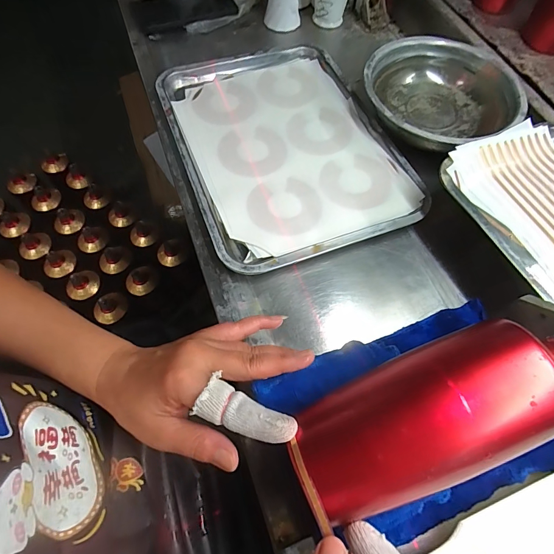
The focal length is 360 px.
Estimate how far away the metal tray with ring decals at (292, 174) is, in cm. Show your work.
Endpoints: (214, 251), (424, 182)
Actual span ≈ 27.8 cm
Span in the image = √((424 - 214)² + (251 - 182)²) = 221 px
Distance from the camera = focal length × actual span / span in the image = 360 × 27.8 / 221 = 45.3 cm
